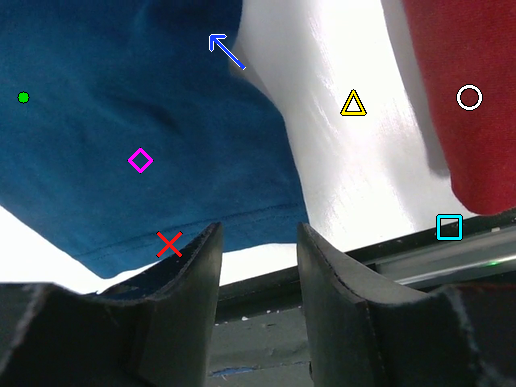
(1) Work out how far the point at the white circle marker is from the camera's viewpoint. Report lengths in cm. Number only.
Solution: 9.9
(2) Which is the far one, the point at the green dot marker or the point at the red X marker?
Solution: point at the red X marker
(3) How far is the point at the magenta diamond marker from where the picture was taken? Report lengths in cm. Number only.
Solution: 16.8
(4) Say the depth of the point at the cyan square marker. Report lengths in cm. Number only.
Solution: 17.0
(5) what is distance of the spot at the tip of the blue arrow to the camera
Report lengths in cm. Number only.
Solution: 12.8
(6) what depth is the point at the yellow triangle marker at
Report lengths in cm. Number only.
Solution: 13.6
